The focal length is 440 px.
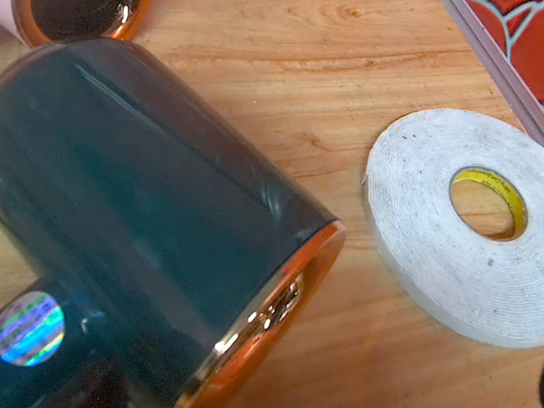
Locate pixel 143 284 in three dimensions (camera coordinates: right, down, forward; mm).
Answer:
(-31, 17, 118)

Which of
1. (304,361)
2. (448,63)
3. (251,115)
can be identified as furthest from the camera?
(448,63)

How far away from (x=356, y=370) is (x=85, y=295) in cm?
10.4

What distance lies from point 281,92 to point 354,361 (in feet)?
0.464

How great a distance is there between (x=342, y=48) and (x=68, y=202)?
0.683 ft

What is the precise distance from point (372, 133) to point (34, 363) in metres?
0.181

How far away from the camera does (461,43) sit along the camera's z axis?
29.7cm

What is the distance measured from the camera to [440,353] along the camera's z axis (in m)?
0.186

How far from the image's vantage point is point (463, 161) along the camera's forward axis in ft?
0.741

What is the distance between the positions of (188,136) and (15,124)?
48 mm

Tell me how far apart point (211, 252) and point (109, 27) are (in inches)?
7.34

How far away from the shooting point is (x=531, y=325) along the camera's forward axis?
184 mm

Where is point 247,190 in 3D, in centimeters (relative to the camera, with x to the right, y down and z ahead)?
(-0.6, -0.4, 12.7)

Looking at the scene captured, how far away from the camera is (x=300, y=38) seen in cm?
28.3

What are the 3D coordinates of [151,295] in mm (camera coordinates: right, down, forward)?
(-28, 19, 117)

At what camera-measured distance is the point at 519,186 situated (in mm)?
219

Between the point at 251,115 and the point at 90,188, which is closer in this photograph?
the point at 90,188

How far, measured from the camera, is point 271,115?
0.244 metres

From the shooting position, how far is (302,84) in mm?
260

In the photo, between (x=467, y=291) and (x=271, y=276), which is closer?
(x=271, y=276)

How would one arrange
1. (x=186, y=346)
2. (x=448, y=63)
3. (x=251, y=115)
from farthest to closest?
(x=448, y=63) > (x=251, y=115) > (x=186, y=346)

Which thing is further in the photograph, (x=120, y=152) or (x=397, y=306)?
(x=397, y=306)

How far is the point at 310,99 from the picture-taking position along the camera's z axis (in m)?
0.253
